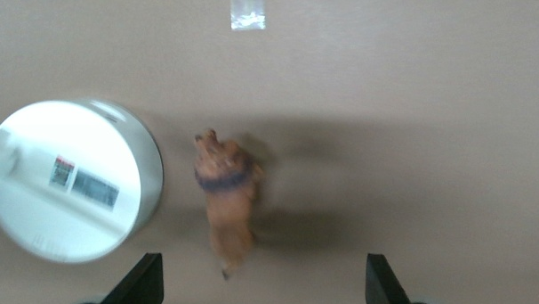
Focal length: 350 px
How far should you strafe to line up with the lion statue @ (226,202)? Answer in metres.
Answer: 0.030 m to the left or so.
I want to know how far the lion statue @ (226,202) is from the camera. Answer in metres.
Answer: I'd estimate 0.225 m.
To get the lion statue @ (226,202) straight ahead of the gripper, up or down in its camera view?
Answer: Up, in its own frame.
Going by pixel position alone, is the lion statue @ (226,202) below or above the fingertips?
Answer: In the picture, the lion statue @ (226,202) is above the fingertips.
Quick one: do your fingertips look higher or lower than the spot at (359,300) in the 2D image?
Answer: In the 2D image, the fingertips appear higher than the spot at (359,300).
